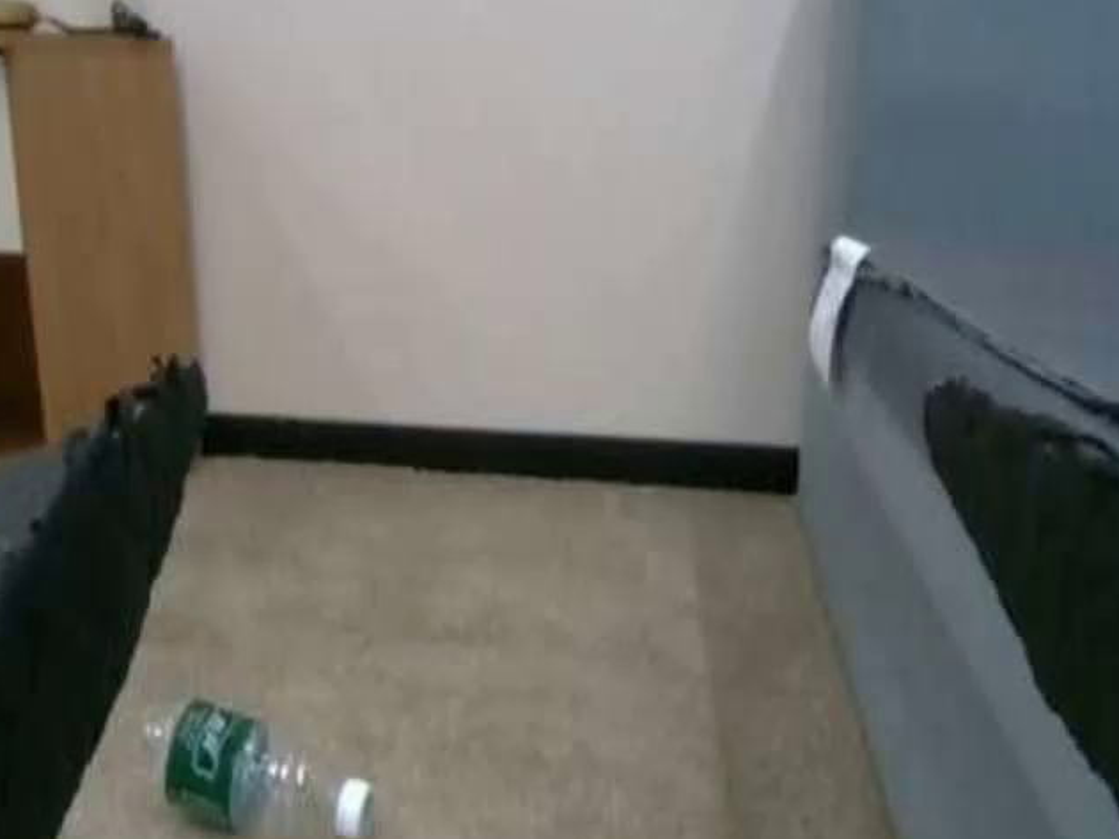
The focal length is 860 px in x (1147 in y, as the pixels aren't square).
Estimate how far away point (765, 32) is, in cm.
104.4
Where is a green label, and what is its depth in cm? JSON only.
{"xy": [213, 735], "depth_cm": 63.8}
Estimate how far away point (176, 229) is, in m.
1.161
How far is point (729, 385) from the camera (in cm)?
113.8
